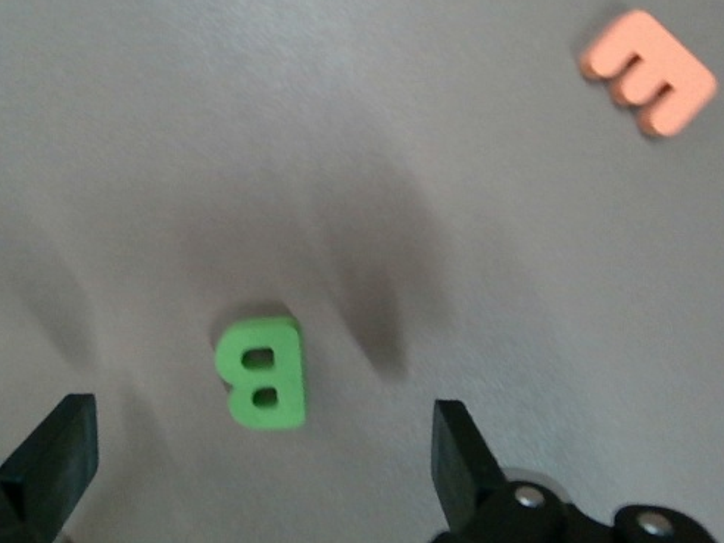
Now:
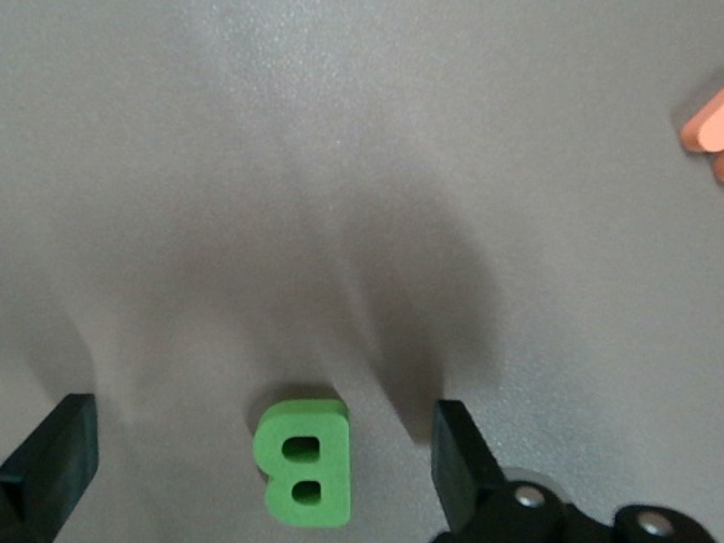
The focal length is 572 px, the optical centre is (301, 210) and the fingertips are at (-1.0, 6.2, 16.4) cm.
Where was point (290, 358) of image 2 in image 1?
[248, 283]
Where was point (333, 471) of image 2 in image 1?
[287, 378]
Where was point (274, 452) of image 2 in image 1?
[234, 363]
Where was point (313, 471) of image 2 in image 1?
[269, 379]
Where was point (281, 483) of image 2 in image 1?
[242, 391]
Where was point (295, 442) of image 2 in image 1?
[252, 353]
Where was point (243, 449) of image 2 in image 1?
[206, 362]
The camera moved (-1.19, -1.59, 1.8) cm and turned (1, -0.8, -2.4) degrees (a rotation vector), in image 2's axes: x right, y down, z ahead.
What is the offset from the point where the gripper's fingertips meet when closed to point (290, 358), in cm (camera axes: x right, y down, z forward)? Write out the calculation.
Same point in image 1: (248, 283)
Lens distortion: small
With the camera's turn undone = (248, 283) rotated by (-1, 0.8, 2.4) degrees = (253, 291)
Disparity in y = 291 - 358 = -67 px
Pixels from centre = 291 - 210 = 81 px
Depth = (focal length * move down - pixels from centre * move ahead) / disparity = (572 * (-1.59) - 81 * 1.8) / (-67) = (-909.48 - 145.8) / (-67) = -1055.28 / (-67) = 15.8 cm
Right of the camera = (x - centre x) * depth / focal length = (290 - 301) * 15.8 / 572 = -0.3 cm
Down from the camera = (y - centre y) * depth / focal length = (358 - 210) * 15.8 / 572 = 4.1 cm
From the fingertips = (right, down, depth) - fingertips = (-0.3, 4.1, 15.8) - (-1.0, 6.2, 16.4) = (0.7, -2.1, -0.6) cm
Would closing now pinch that exact spot? no
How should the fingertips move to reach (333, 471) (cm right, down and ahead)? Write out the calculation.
Same point in image 1: (287, 378)
Lens distortion: small
With the camera's turn undone = (287, 378) rotated by (-1, 0.8, 2.4) degrees = (288, 388)
Disparity in y = 388 - 471 = -83 px
Pixels from centre = 388 - 210 = 178 px
Depth = (focal length * move down - pixels from centre * move ahead) / disparity = (572 * (-1.59) - 178 * 1.8) / (-83) = (-909.48 - 320.4) / (-83) = -1229.88 / (-83) = 14.8 cm
Right of the camera = (x - centre x) * depth / focal length = (333 - 301) * 14.8 / 572 = 0.8 cm
Down from the camera = (y - centre y) * depth / focal length = (471 - 210) * 14.8 / 572 = 6.8 cm
From the fingertips = (right, down, depth) - fingertips = (0.8, 6.8, 14.8) - (-1.0, 6.2, 16.4) = (1.8, 0.6, -1.6) cm
Would closing now pinch that exact spot? yes
